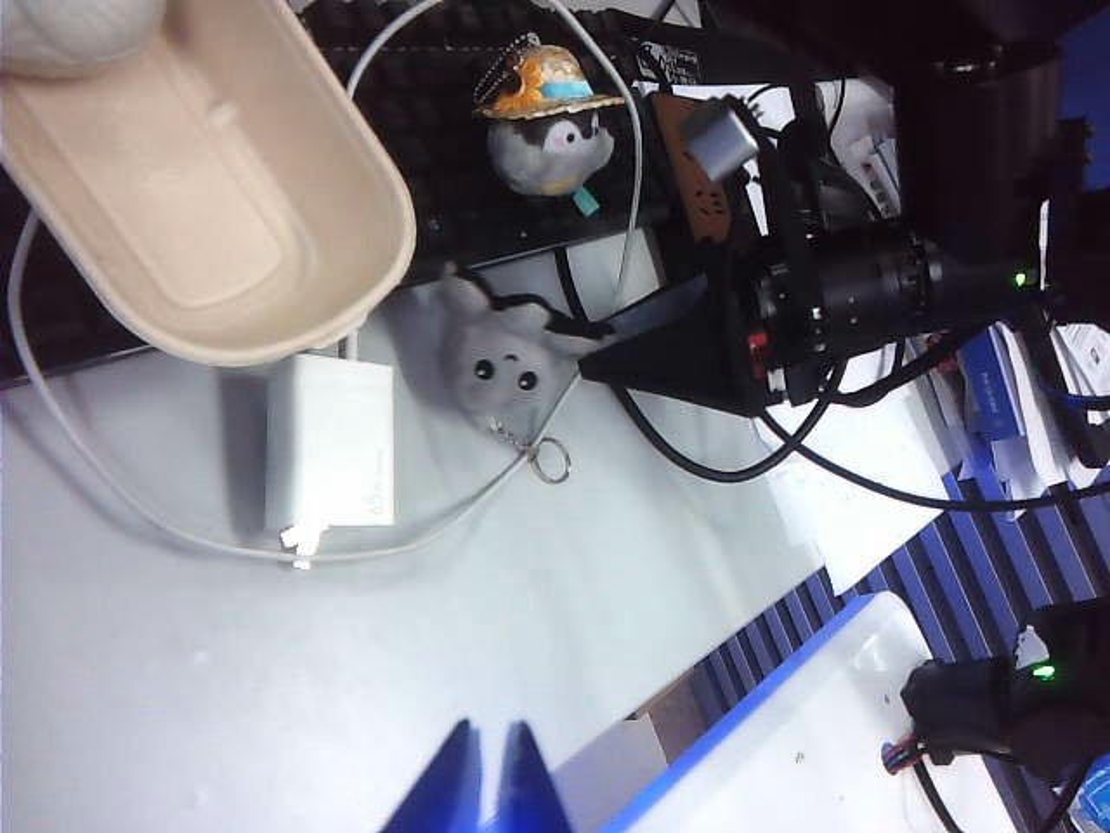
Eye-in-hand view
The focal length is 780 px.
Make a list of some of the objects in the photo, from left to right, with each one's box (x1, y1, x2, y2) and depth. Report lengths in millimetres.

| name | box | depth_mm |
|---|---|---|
| beige plastic container | [0, 0, 415, 366] | 299 |
| white power adapter | [265, 354, 394, 555] | 307 |
| black keyboard | [302, 0, 671, 283] | 384 |
| gray plush keychain | [437, 272, 605, 482] | 384 |
| penguin plush keychain | [473, 33, 623, 215] | 376 |
| gray plush keychain | [487, 111, 614, 196] | 380 |
| white paper sheet | [767, 354, 945, 594] | 586 |

